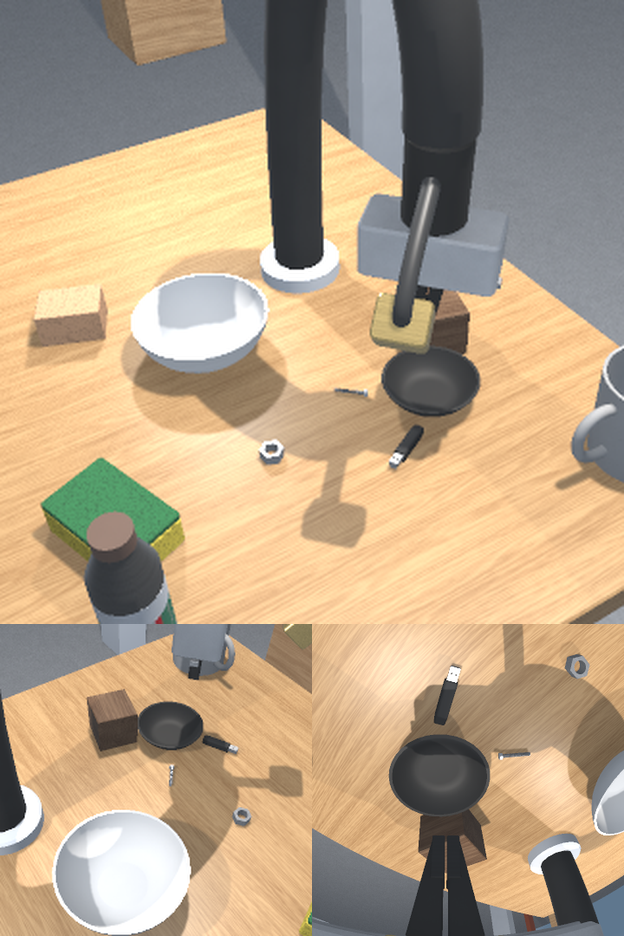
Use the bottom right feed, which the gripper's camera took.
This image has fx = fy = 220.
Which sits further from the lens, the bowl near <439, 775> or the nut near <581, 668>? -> The bowl is deeper.
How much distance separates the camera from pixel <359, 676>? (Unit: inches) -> About 6.0in from the camera.
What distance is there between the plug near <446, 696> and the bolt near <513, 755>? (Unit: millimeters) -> Looks like 88mm.
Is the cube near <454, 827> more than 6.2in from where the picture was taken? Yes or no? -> yes
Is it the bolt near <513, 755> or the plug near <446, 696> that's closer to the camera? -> It looks like the plug is nearer.
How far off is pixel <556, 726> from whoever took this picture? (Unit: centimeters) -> Looks like 20.3cm.
